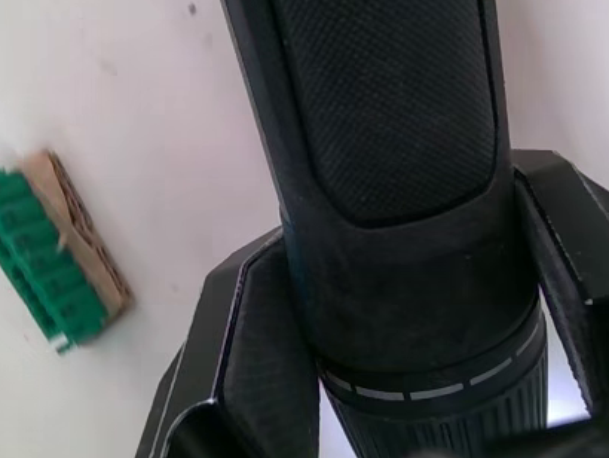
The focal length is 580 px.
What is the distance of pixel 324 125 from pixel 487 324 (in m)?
0.035

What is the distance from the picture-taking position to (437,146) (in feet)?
0.224

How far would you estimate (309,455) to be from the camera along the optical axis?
7.9 cm

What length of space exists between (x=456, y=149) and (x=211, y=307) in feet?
0.122

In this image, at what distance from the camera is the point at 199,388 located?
6.6 centimetres

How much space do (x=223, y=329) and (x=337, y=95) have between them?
0.031m

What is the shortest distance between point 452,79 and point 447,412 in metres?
0.046

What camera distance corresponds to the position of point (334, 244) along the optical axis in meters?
0.074

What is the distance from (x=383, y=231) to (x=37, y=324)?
4.38 inches

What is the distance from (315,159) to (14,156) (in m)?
0.101

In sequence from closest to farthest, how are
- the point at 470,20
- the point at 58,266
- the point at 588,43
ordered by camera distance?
the point at 470,20, the point at 588,43, the point at 58,266

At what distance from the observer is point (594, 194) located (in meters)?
0.071

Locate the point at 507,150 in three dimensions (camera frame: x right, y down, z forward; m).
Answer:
(0.026, -0.010, 0.072)

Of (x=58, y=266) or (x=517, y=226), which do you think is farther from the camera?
(x=58, y=266)

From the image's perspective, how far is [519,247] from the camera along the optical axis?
0.077 m

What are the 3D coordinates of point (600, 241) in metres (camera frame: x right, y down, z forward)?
(0.033, 0.001, 0.063)

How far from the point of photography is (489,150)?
0.070 m

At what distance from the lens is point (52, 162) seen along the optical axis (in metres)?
0.138

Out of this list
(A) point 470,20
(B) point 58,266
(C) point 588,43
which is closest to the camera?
(A) point 470,20

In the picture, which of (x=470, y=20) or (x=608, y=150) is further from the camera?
(x=608, y=150)

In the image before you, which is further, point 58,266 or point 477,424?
point 58,266

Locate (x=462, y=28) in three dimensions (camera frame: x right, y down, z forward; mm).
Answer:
(18, -23, 64)

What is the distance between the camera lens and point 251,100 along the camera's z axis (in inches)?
2.86
